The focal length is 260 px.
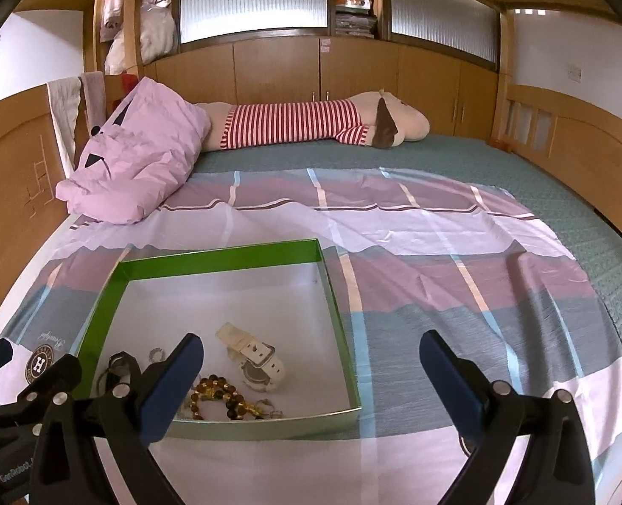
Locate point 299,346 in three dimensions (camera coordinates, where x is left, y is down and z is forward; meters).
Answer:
(0.013, 0.106, 0.282)

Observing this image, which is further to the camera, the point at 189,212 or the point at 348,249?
the point at 189,212

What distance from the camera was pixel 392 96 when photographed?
3.024 feet

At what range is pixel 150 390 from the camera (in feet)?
0.196

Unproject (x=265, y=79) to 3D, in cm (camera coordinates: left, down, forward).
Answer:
(20.8, -79.7, 99.6)

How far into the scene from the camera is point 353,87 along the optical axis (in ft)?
3.470

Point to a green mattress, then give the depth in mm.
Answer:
(528, 175), 824 mm

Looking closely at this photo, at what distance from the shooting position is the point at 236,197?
0.578 m

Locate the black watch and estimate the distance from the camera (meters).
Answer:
(119, 366), 0.223 meters

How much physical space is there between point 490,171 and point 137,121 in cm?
122.6

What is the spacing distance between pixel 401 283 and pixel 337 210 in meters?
0.226

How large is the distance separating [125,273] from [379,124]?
928 mm

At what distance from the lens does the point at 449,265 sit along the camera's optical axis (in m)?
0.381

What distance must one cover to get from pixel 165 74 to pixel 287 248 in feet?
3.986

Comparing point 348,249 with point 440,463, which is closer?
point 440,463

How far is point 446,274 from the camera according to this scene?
1.195 feet

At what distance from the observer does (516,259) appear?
359 mm

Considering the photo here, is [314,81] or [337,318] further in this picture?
[314,81]

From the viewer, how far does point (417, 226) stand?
0.473m

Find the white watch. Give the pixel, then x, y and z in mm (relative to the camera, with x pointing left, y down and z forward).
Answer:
(252, 353), at (51, 89, 214)
